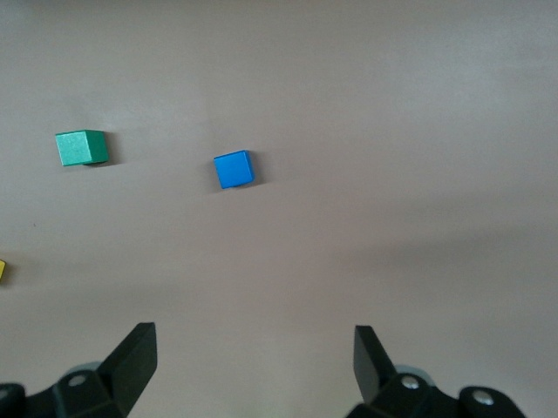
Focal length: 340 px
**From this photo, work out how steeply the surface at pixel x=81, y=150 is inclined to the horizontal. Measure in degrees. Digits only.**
2

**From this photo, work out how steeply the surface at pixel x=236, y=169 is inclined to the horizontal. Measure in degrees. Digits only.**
1

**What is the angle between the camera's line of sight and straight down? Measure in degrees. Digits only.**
10

